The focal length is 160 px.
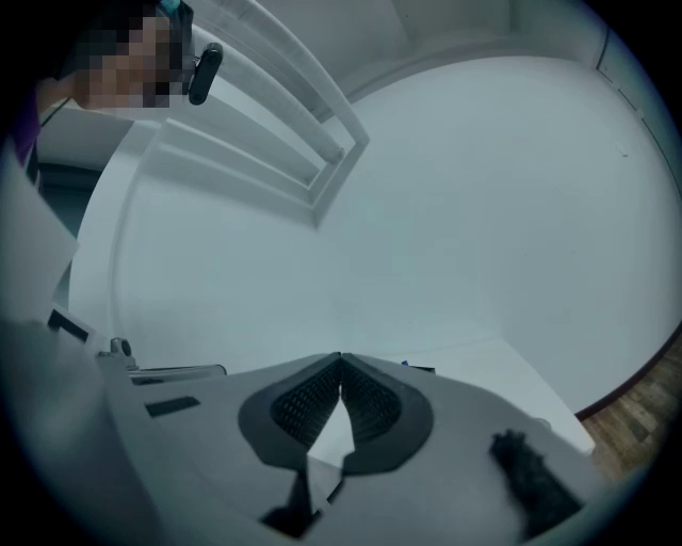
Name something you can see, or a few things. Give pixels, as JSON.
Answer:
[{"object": "pen holder", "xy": [423, 371]}]

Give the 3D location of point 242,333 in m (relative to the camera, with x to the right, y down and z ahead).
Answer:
(-0.345, 0.212, 0.487)

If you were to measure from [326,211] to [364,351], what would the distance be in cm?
90.4

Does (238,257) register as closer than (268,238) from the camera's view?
Yes

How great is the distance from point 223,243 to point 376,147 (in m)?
1.02

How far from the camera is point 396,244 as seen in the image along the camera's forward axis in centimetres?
78.8

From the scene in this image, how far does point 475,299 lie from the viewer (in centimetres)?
58.3

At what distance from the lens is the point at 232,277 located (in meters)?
0.52

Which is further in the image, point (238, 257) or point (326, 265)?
point (326, 265)

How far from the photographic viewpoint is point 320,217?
106.6cm

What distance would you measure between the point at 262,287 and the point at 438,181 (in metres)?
0.96

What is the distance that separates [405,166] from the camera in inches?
30.35

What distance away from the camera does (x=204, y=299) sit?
0.41 metres

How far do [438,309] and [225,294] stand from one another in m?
0.87

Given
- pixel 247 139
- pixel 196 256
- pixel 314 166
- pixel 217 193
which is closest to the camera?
pixel 196 256

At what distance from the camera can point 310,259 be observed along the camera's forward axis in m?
0.93

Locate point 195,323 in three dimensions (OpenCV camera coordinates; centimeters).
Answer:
(-43.9, 15.5, 37.2)

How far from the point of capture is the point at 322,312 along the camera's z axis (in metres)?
0.87
